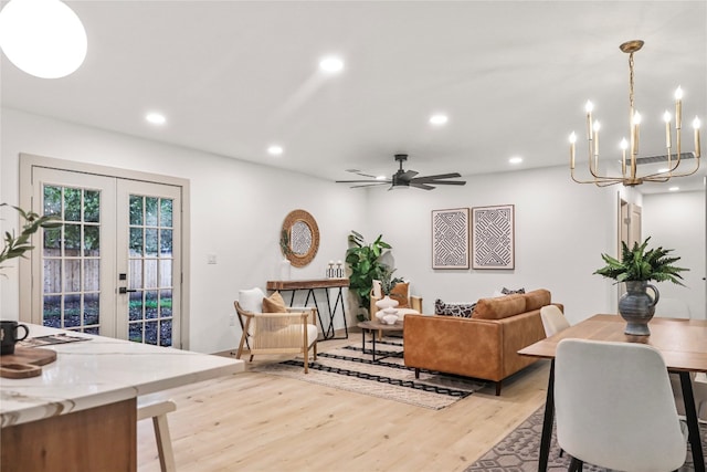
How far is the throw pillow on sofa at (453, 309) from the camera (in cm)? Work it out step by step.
Opposite edges: (434, 306), (474, 310)
Physical size ≈ 37.1 cm
Apparent size = √((474 − 434)² + (310 − 306)²) = 40 px
Focal length ≈ 470 px
Distance from the camera = focal length × physical size / apparent size = 470 × 37.1 / 40 = 435.9 cm
